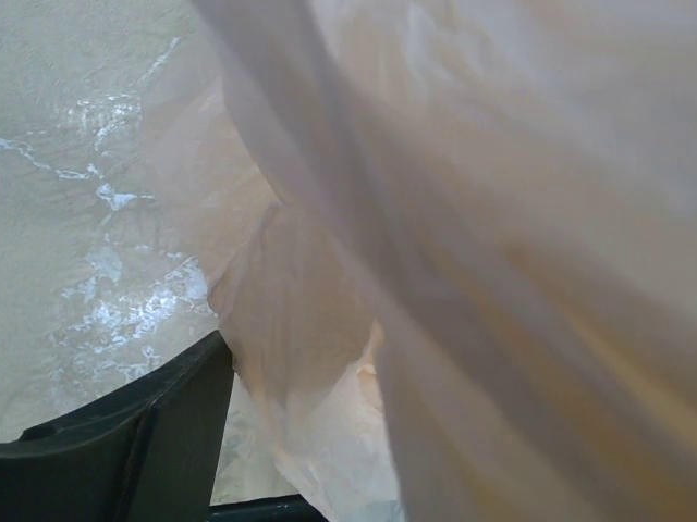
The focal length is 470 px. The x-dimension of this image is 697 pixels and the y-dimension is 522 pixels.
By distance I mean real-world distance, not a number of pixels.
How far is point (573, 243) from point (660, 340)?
7.3 centimetres

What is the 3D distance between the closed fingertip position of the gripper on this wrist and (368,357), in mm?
89

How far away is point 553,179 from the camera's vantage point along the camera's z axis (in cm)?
25.6

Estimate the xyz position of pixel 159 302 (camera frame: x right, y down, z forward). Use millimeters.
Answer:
(-103, 23, 251)

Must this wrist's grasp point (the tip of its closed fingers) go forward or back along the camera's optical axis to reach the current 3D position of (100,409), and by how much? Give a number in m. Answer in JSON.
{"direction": "back", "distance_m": 0.065}

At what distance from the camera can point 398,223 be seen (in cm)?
25.2

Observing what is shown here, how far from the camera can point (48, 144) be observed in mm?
218

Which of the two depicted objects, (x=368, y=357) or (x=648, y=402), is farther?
(x=648, y=402)

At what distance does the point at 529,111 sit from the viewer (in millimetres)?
253

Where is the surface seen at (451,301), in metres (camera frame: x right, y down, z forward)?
(0.055, 0.022, 0.253)

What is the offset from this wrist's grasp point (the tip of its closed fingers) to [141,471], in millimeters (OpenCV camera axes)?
(-22, 9, -73)

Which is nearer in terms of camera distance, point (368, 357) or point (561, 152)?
point (368, 357)

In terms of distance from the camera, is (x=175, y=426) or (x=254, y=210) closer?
(x=175, y=426)

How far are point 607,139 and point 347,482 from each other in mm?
227

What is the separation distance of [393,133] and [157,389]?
0.19 meters

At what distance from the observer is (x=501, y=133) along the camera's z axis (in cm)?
25.4

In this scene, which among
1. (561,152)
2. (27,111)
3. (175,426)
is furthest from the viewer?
(561,152)

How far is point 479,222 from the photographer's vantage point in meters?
0.25

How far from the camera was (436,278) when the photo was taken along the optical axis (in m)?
0.25

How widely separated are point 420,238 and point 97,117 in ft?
0.56

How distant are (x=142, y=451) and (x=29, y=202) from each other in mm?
201

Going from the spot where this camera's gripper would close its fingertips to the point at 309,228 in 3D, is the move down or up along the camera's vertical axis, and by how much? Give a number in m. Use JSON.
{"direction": "up", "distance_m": 0.043}

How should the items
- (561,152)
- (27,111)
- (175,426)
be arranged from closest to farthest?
(175,426) < (27,111) < (561,152)

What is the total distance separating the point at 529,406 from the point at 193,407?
20.7 centimetres

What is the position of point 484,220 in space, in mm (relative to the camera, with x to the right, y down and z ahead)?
(73, -22, 254)

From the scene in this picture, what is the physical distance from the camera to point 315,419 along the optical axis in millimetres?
215

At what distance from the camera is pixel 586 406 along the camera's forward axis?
25.4cm
